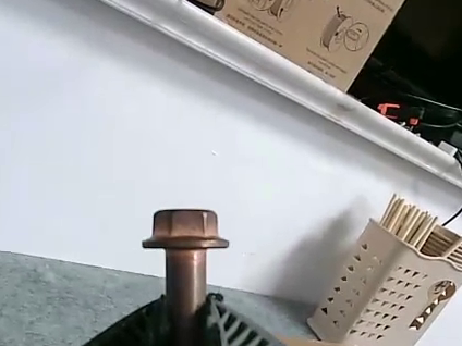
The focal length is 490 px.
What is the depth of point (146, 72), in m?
0.438
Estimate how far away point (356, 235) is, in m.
0.681
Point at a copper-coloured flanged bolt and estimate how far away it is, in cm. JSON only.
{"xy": [185, 299], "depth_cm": 11.5}
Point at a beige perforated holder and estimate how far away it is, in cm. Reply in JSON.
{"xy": [392, 291], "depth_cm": 59.3}
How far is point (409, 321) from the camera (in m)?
0.633
